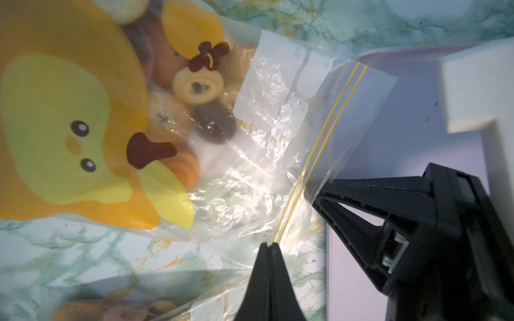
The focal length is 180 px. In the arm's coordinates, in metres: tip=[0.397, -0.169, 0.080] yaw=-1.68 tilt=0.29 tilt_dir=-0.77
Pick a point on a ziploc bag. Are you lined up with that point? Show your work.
Ziploc bag: pixel (278, 155)
Where the gripper would land: (252, 195)
Gap right in the picture ≈ 0.021 m
Gap up in the picture ≈ 0.034 m
Picture right, in the arm's axes = (cos(yaw), sin(yaw)) = (cos(-1.68), sin(-1.68)) = (-0.109, -0.994)
Picture up, in the arm's axes = (-sin(yaw), cos(yaw)) = (0.994, -0.109)
Move = gap right · picture right + gap up · picture up = 0.021 · (-0.109, -0.994) + 0.034 · (0.994, -0.109) = (0.032, -0.025) m
Target = tip + move = (0.397, -0.169) + (0.032, -0.025) = (0.429, -0.194) m
Length of the move = √(0.032² + (-0.025)²) = 0.041 m
Lined up (within 0.02 m)? 0.041 ≥ 0.02, so no
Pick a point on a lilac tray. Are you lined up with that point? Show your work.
Lilac tray: pixel (355, 278)
Where the gripper would land: (252, 195)
Gap right in the picture ≈ 0.116 m
Gap up in the picture ≈ -0.110 m
Picture right, in the arm's axes = (cos(yaw), sin(yaw)) = (cos(-1.68), sin(-1.68)) = (-0.109, -0.994)
Picture up, in the arm's axes = (-sin(yaw), cos(yaw)) = (0.994, -0.109)
Move = gap right · picture right + gap up · picture up = 0.116 · (-0.109, -0.994) + (-0.110) · (0.994, -0.109) = (-0.122, -0.103) m
Target = tip + move = (0.397, -0.169) + (-0.122, -0.103) = (0.275, -0.272) m
Length of the move = √((-0.122)² + (-0.103)²) = 0.160 m
Lined up (within 0.02 m)? 0.160 ≥ 0.02, so no
